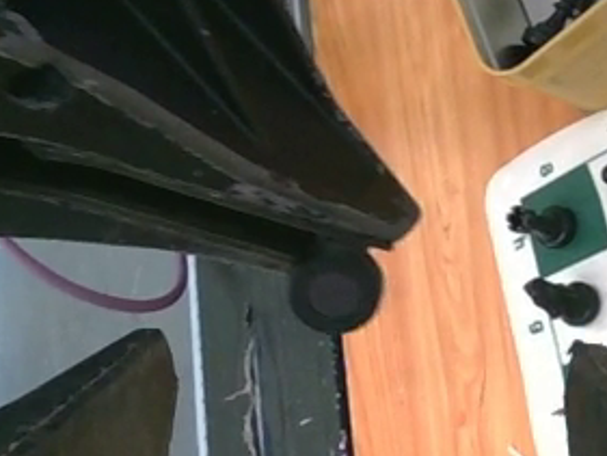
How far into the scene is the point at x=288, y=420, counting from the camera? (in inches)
~19.7 in.
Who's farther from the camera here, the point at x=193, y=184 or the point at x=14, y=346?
The point at x=14, y=346.
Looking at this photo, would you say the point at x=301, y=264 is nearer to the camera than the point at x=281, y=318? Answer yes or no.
Yes.
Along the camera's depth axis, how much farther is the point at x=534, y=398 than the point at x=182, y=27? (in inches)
~7.9 in.
